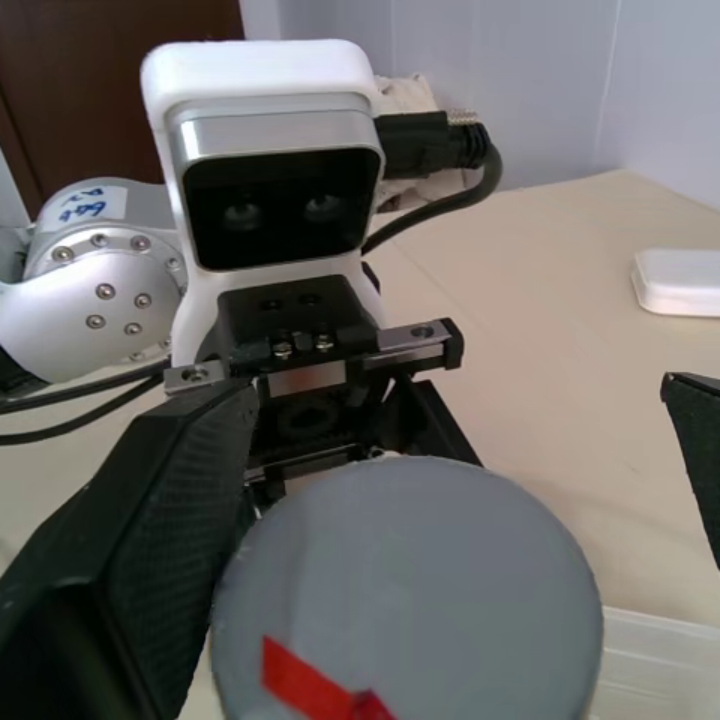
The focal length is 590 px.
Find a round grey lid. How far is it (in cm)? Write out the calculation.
Pixel: (416, 578)
Endpoints: (219, 588), (596, 588)
Size in the image = 596 - 219 = 377 px
True size: about 4.8 cm
Distance = focal length * true size / size in the image = 590 * 4.8 / 377 = 7.5 cm
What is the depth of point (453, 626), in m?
0.069
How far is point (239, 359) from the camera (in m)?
0.133
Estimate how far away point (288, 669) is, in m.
0.067
